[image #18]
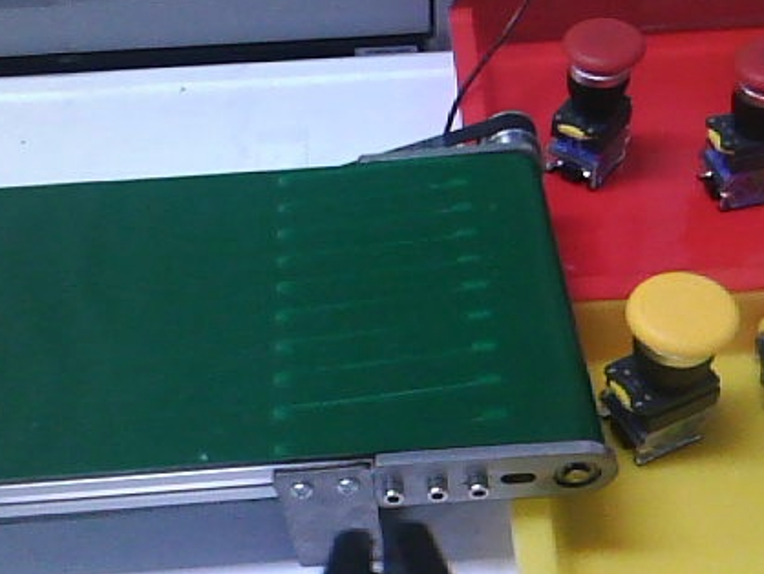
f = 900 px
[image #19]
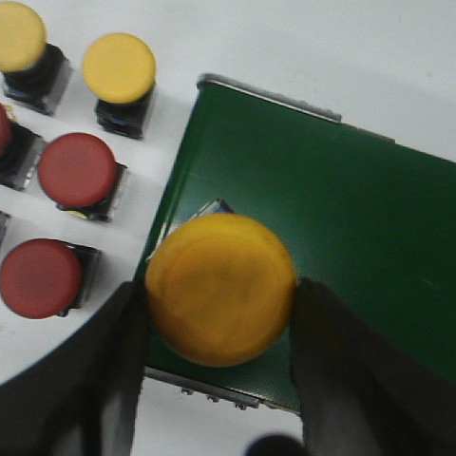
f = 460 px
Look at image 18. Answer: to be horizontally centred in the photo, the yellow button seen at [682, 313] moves left.
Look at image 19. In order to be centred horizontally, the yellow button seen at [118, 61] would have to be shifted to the right.
